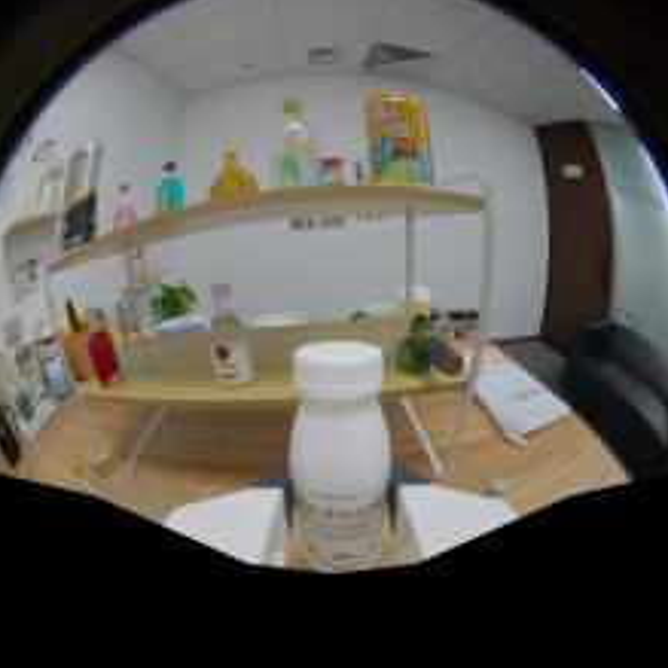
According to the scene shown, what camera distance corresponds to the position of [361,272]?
202.9 centimetres

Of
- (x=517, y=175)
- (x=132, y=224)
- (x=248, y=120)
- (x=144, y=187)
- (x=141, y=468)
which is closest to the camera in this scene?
(x=132, y=224)

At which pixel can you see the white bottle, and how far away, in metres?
[340, 456], 0.096 metres

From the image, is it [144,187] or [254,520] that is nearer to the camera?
[254,520]

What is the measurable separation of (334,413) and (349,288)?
201.1 cm

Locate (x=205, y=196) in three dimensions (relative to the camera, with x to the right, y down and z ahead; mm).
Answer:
(-999, -1075, 1705)

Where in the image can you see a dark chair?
(629,388)

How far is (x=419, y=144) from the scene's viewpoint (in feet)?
0.53

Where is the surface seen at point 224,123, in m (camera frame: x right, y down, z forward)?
(-0.884, -1.705, 1.483)

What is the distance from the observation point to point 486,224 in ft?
0.58

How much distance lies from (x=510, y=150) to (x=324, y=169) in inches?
75.22

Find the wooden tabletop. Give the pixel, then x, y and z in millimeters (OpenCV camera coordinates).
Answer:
(526, 449), at (303, 183, 306)

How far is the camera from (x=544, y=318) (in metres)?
2.30

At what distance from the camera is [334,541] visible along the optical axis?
0.340 feet

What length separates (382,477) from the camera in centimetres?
10.4

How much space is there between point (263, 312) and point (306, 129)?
6.555 ft

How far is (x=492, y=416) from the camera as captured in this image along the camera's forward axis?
1.256 feet

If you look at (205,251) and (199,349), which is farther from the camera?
(205,251)

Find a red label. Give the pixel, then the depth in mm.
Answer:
(224, 349), 223 mm

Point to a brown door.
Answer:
[578,221]

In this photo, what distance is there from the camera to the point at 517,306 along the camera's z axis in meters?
2.25

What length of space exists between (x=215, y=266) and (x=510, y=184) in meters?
2.78

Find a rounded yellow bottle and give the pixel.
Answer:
[233,178]
